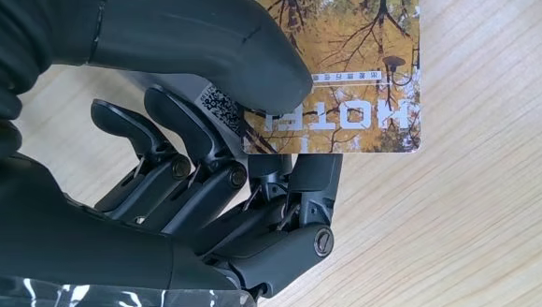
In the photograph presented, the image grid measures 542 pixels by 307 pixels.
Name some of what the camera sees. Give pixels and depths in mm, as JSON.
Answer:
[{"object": "card", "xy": [330, 35], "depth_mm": 134}]

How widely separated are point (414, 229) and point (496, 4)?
0.108 m

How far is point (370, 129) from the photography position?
13.5 cm

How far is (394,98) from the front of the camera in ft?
0.434

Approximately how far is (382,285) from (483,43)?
128 mm

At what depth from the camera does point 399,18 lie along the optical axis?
0.129m

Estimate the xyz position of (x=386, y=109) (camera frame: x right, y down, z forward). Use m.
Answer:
(0.039, -0.015, 0.133)

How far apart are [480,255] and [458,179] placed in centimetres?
4.7

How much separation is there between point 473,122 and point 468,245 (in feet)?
0.215

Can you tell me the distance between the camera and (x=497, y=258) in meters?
0.199

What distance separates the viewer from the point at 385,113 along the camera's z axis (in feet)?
0.437

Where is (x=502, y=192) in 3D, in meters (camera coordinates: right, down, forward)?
(0.111, 0.019, 0.186)

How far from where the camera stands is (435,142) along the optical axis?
0.179 meters

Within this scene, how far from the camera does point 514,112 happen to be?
17.2 centimetres

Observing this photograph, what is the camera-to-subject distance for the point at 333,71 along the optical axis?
0.444ft

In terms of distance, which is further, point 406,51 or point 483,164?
point 483,164

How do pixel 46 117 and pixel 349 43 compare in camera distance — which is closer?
pixel 349 43
